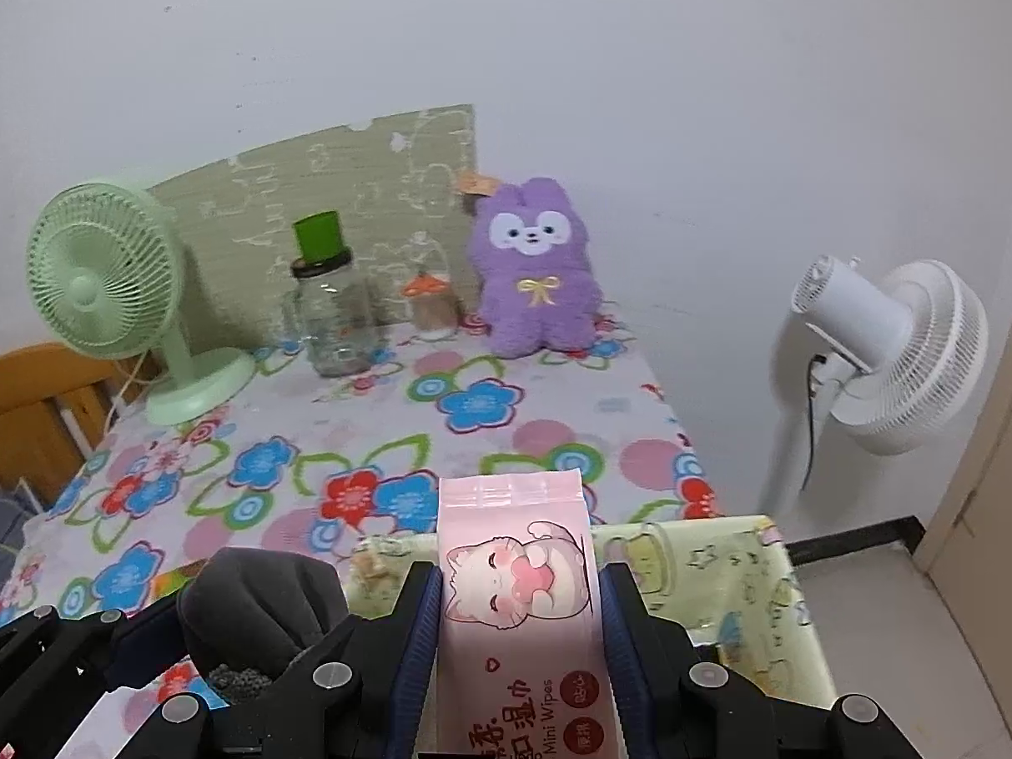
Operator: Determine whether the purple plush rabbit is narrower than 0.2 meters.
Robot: yes
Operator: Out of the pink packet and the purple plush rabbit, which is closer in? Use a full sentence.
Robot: The pink packet and the purple plush rabbit differ in depth, and the closer of them is the pink packet.
